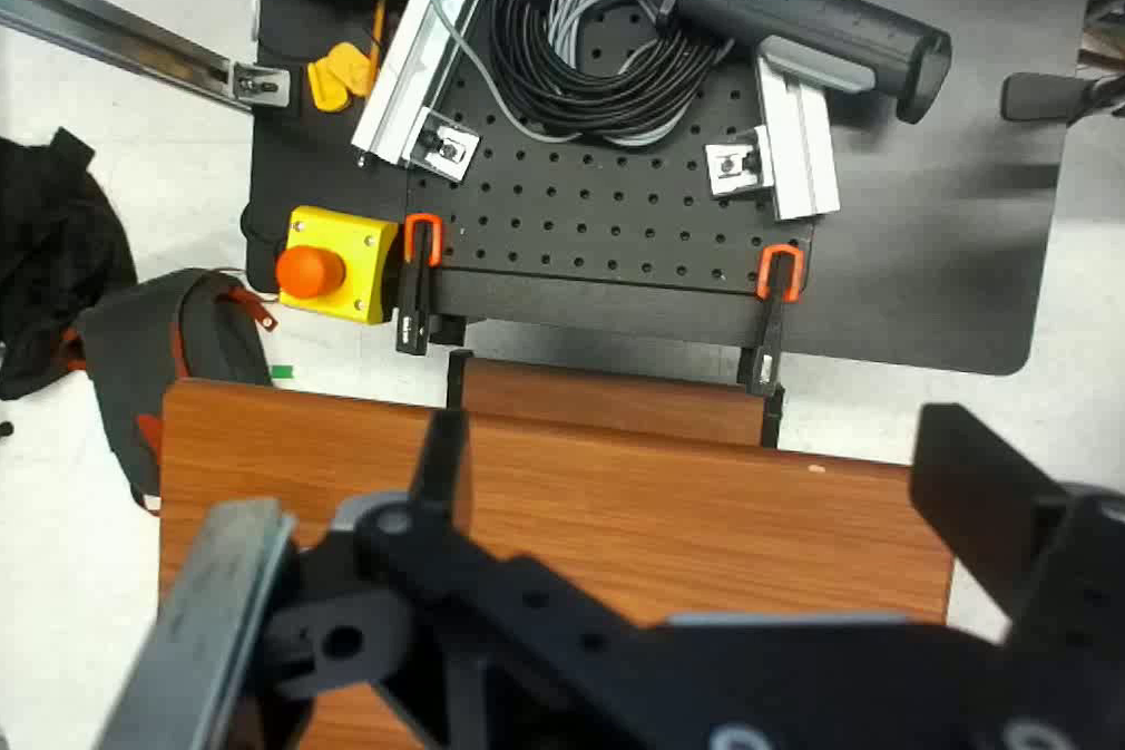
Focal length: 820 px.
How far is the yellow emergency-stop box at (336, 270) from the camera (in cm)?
60.5
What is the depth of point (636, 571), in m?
0.598
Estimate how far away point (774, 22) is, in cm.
52.8
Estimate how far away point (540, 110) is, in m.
0.604
